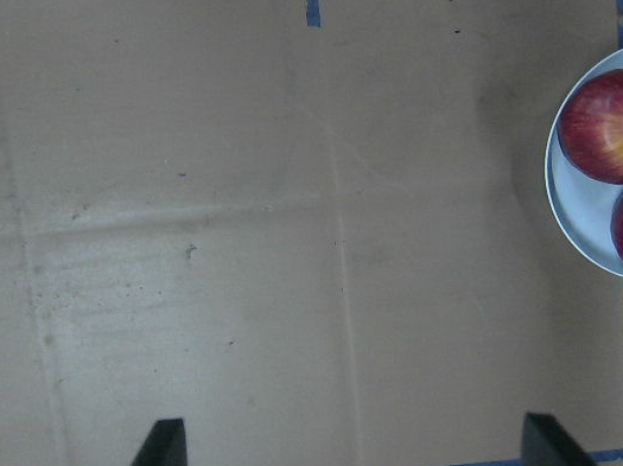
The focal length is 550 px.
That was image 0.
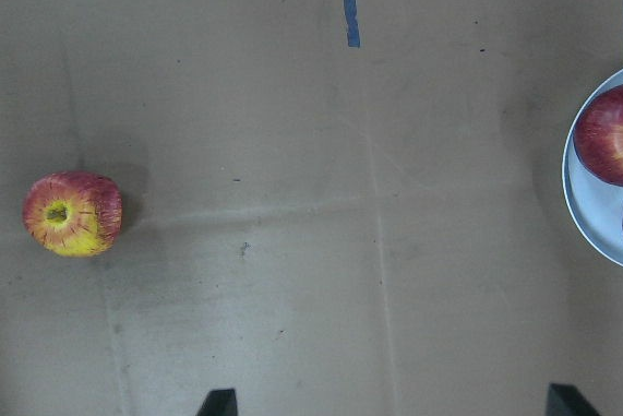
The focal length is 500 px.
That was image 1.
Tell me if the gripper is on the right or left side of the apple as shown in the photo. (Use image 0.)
left

